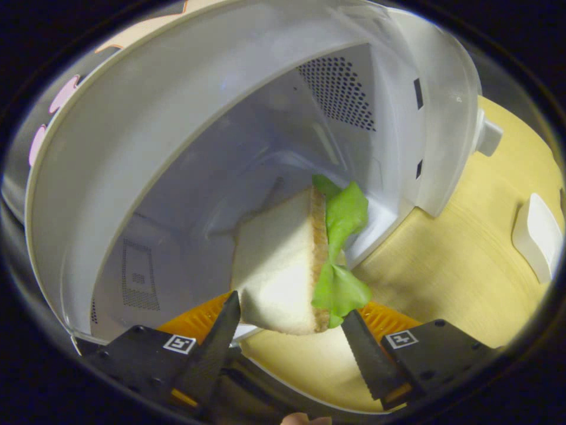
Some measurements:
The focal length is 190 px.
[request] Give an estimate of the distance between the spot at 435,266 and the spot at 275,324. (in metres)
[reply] 0.190 metres
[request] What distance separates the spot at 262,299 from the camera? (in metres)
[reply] 0.122 metres
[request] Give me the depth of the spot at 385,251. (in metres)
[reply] 0.200 metres
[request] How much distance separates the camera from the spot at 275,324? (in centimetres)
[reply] 10.6 centimetres
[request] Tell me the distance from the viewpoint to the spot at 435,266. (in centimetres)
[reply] 15.7 centimetres
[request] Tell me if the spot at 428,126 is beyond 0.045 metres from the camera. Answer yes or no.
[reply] Yes
